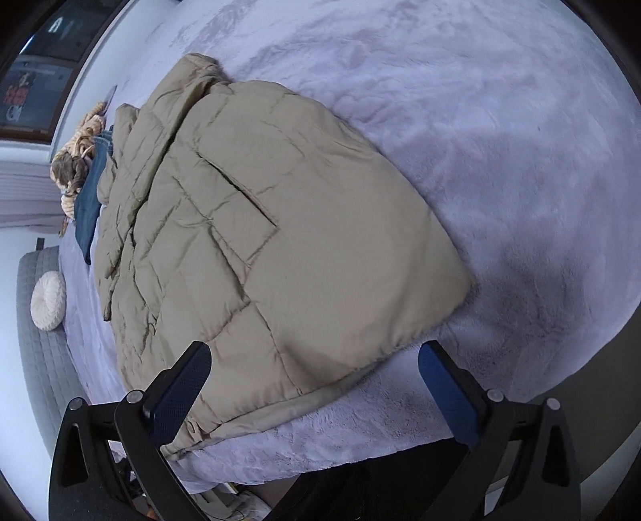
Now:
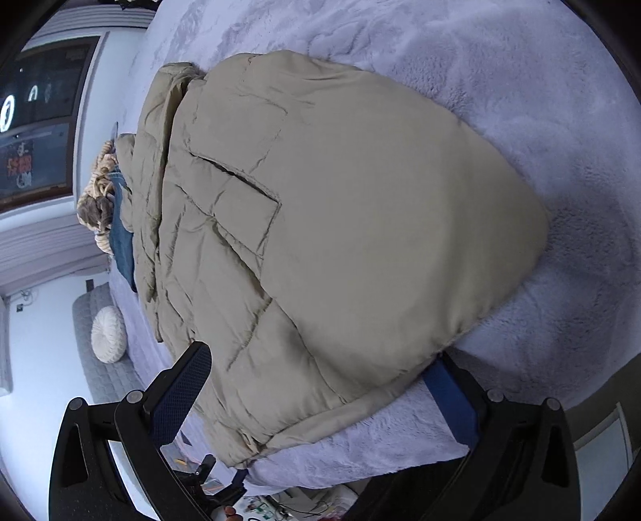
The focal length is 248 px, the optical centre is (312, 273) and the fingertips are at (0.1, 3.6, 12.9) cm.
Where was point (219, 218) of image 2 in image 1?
[216, 223]
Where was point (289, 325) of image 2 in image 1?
[262, 326]
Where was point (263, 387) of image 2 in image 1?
[226, 377]
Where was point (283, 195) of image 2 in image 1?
[283, 223]
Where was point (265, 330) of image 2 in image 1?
[238, 327]
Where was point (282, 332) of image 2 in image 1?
[255, 331]
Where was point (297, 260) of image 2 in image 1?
[282, 277]
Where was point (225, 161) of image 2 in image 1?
[234, 175]
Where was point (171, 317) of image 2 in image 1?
[134, 299]
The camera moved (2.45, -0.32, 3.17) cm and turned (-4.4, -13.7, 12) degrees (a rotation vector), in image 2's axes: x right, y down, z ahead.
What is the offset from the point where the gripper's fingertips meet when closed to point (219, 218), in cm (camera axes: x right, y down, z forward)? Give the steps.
Same point in image 1: (216, 223)
Lens distortion: small
Corrected for the turn = (216, 223) rotated by (4.4, 13.7, -12) degrees = (269, 221)
Disparity in x = 269 − 219 = 50 px
Pixels from centre = 269 − 312 = -43 px
Depth = (focal length × move right − pixels from centre × move ahead) ÷ disparity = (248 × 2.45 − (-43) × 3.17) ÷ 50 = (607.6 − (-136.31)) ÷ 50 = 743.91 ÷ 50 = 14.9 cm
Right of the camera ≈ -6.0 cm
Down from the camera ≈ -3.5 cm
From the fingertips = (right, down, depth) − fingertips = (-6.0, -3.5, 14.9) − (0.1, 3.6, 12.9) = (-6.1, -7.1, 2.0) cm
Would closing now pinch that exact spot? no
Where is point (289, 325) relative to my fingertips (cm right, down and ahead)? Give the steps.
Same point in image 1: (262, 326)
Lens distortion: small
Corrected for the turn = (262, 326) rotated by (4.4, 13.7, -12) degrees = (332, 309)
Disparity in x = 332 − 289 = 43 px
Pixels from centre = 332 − 312 = 20 px
Depth = (focal length × move right − pixels from centre × move ahead) ÷ disparity = (248 × 2.45 − 20 × 3.17) ÷ 43 = (607.6 − 63.4) ÷ 43 = 544.2 ÷ 43 = 12.7 cm
Right of the camera = (x − centre x) × depth ÷ focal length = (289 − 312) × 12.7 ÷ 248 = -1.2 cm
Down from the camera = (y − centre y) × depth ÷ focal length = (325 − 273) × 12.7 ÷ 248 = 2.7 cm
From the fingertips = (right, down, depth) − fingertips = (-1.2, 2.7, 12.7) − (0.1, 3.6, 12.9) = (-1.3, -0.9, -0.2) cm
Would closing now pinch that exact spot? yes
